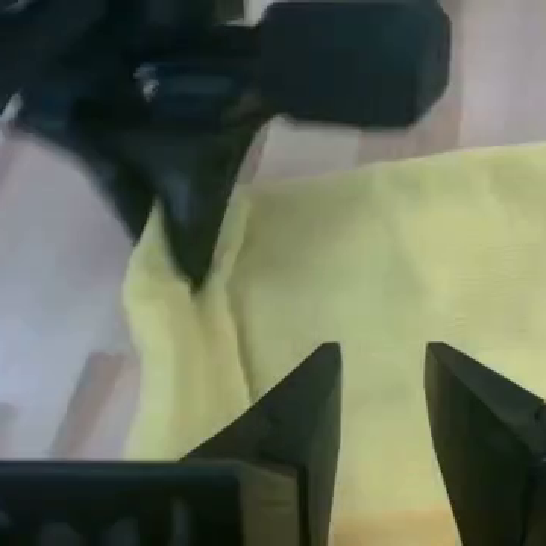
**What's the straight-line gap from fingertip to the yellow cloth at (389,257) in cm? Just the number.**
9.8

